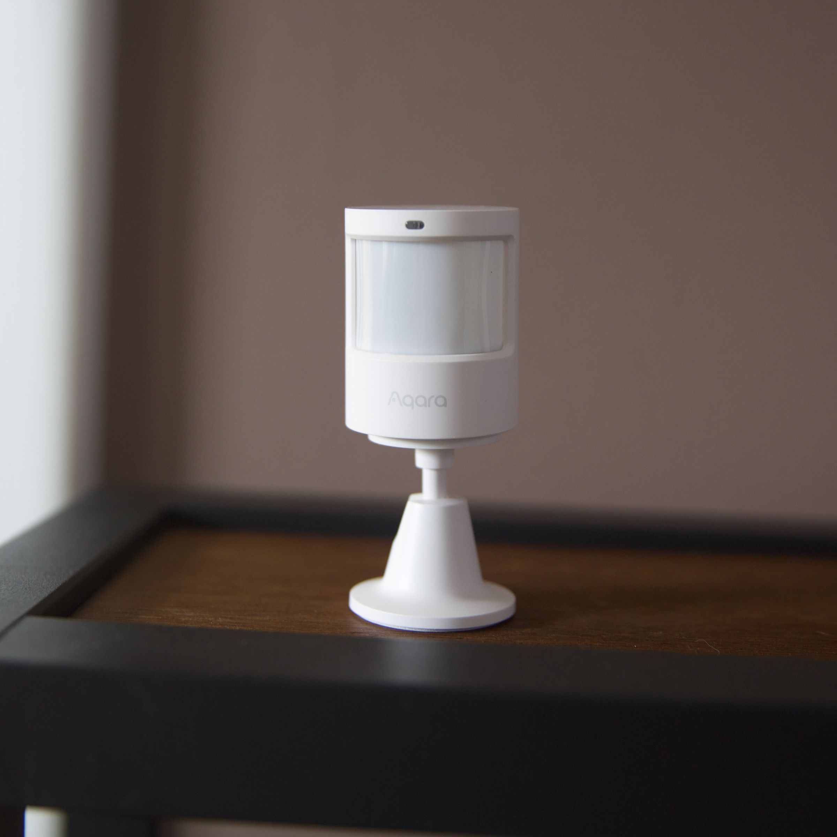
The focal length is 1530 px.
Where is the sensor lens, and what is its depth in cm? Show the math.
Pixel: (430, 296)
Opposite edges: (356, 296), (502, 296)
Size in pixels = 502 - 356 = 146 px
Actual size ≈ 2.7 cm
Depth = focal length × actual size / size in pixels = 1530 × 2.7 / 146 = 28.3 cm
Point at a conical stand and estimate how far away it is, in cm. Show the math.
Pixel: (433, 566)
Opposite edges: (431, 630), (438, 450)
Size in pixels = √((438 - 431)² + (630 - 450)²) = 180 px
Actual size ≈ 3.4 cm
Depth = focal length × actual size / size in pixels = 1530 × 3.4 / 180 = 28.9 cm
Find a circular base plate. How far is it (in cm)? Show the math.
Pixel: (433, 610)
Opposite edges: (349, 605), (513, 610)
Size in pixels = √((513 - 349)² + (610 - 605)²) = 164 px
Actual size ≈ 3.1 cm
Depth = focal length × actual size / size in pixels = 1530 × 3.1 / 164 = 28.9 cm
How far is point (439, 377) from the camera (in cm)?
28.5
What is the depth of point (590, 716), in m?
0.24
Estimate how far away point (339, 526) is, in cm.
36.6
